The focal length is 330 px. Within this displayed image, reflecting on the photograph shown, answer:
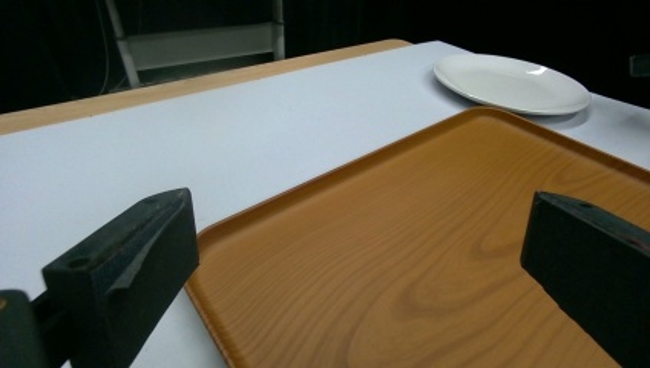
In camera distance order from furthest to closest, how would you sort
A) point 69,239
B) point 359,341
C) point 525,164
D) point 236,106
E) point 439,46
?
point 439,46 → point 236,106 → point 525,164 → point 69,239 → point 359,341

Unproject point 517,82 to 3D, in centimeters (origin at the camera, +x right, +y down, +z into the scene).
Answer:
(28.5, -15.2, 49.0)

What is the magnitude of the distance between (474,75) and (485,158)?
0.23 m

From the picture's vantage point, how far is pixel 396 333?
18.5 cm

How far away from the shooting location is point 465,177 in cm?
30.2

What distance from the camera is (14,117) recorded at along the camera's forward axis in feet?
1.26

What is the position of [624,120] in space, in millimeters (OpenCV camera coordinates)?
(377, -81, 415)

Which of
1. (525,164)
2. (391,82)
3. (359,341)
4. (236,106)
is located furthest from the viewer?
(391,82)

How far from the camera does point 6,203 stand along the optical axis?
250mm

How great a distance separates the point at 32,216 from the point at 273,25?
1.72 meters

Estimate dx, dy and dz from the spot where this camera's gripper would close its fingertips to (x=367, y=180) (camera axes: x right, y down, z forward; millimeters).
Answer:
(27, -11, 177)

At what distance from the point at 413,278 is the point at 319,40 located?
1.71 metres

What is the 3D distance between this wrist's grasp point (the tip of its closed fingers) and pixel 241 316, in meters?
0.12

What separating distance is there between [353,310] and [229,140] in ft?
0.70

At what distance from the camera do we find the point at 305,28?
66.92 inches

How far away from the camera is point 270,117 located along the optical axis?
37.5cm

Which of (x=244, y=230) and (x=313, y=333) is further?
(x=244, y=230)

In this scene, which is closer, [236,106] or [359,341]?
[359,341]

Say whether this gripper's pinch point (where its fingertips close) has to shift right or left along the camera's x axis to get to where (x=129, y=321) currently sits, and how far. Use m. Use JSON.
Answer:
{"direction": "left", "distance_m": 0.045}

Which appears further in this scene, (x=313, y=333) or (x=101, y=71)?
(x=101, y=71)

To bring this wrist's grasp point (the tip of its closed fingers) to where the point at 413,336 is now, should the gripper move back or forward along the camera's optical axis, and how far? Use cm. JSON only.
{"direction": "forward", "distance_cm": 7.1}

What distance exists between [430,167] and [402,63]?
29.0 centimetres

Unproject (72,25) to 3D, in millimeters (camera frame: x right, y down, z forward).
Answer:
(-1014, -639, 1326)

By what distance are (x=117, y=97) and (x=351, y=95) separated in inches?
12.29

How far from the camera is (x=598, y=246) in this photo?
0.229ft

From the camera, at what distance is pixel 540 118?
0.40 meters

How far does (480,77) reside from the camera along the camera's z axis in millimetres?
498
